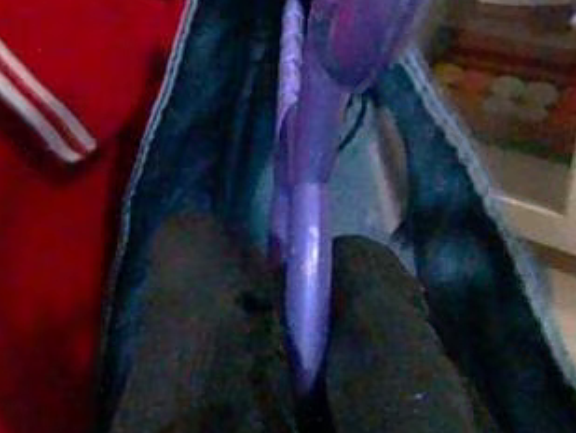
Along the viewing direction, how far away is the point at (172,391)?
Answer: 6.3 cm.
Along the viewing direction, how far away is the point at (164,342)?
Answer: 6.7 cm.
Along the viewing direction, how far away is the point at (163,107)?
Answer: 17.2 cm.
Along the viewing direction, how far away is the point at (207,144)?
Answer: 18.1 cm.
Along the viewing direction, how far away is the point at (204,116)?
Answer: 17.7 cm.
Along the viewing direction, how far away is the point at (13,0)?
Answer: 17.3 cm.
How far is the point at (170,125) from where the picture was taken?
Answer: 17.6 cm.
